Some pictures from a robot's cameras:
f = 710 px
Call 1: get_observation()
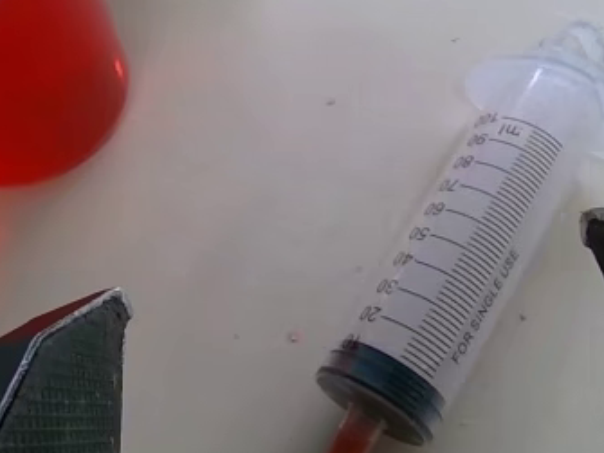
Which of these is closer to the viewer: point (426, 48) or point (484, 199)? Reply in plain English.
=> In the comparison between point (426, 48) and point (484, 199), the closer to the camera is point (484, 199).
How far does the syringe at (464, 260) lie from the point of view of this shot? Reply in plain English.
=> Looking through the camera, the syringe at (464, 260) is about 7.3 inches away.
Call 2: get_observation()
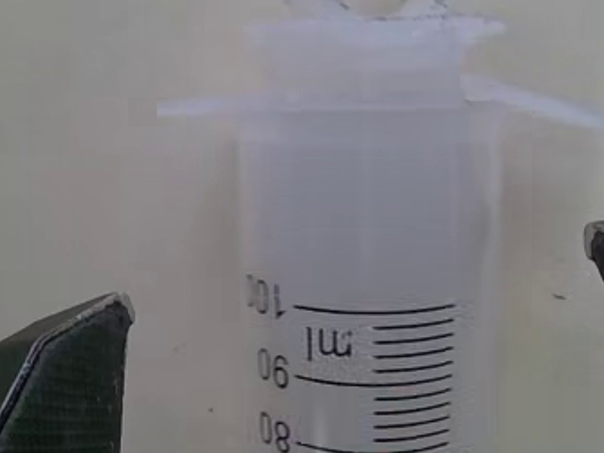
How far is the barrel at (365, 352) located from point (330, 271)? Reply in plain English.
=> The direct distance between the barrel at (365, 352) and point (330, 271) works out to 0.5 inches.
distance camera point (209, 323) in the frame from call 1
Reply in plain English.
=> The depth of point (209, 323) in the frame from call 1 is 8.2 inches.
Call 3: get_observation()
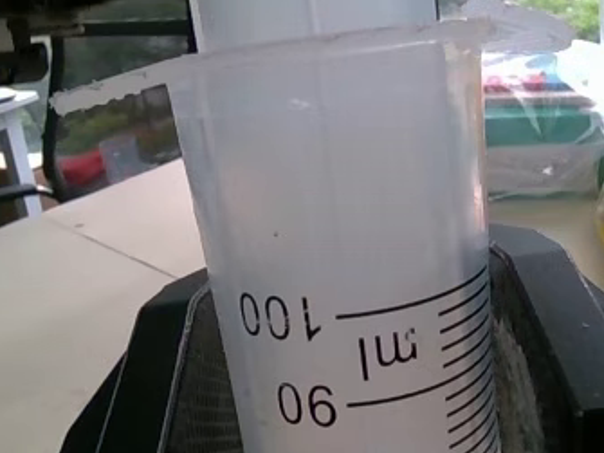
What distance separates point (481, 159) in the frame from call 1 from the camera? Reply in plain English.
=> The distance from the camera to point (481, 159) in the frame from call 1 is 7.9 inches.
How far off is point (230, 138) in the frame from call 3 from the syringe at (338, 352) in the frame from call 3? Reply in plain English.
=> The distance from the syringe at (338, 352) in the frame from call 3 to point (230, 138) in the frame from call 3 is 1.0 inches.
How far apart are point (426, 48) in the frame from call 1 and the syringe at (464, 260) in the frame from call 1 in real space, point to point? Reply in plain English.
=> Going straight from point (426, 48) in the frame from call 1 to the syringe at (464, 260) in the frame from call 1 covers 4.2 inches.
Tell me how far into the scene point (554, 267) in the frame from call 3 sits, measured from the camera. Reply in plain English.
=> Seen from the camera, point (554, 267) in the frame from call 3 lies at a depth of 3.2 inches.
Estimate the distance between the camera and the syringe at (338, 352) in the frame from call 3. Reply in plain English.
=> From where the picture was taken, the syringe at (338, 352) in the frame from call 3 is about 3.0 inches away.
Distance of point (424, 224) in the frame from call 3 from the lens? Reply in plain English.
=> The depth at point (424, 224) in the frame from call 3 is 2.9 inches.
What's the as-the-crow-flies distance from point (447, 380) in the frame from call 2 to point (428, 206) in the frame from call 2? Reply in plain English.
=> Between point (447, 380) in the frame from call 2 and point (428, 206) in the frame from call 2, the distance is 1.0 inches.
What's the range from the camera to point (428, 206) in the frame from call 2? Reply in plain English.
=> Point (428, 206) in the frame from call 2 has a depth from the camera of 4.0 inches.
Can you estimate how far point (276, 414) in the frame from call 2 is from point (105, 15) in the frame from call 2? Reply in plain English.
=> A straight line from point (105, 15) in the frame from call 2 to point (276, 414) in the frame from call 2 would be 2.8 inches long.
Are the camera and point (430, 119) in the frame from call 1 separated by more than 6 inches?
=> Yep
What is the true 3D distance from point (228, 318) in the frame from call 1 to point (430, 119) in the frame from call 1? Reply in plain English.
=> The distance separating point (228, 318) in the frame from call 1 and point (430, 119) in the frame from call 1 is roughly 3.8 inches.
